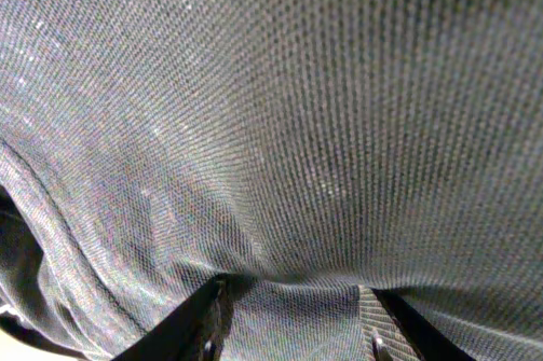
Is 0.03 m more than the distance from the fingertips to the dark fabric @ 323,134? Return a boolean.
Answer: False
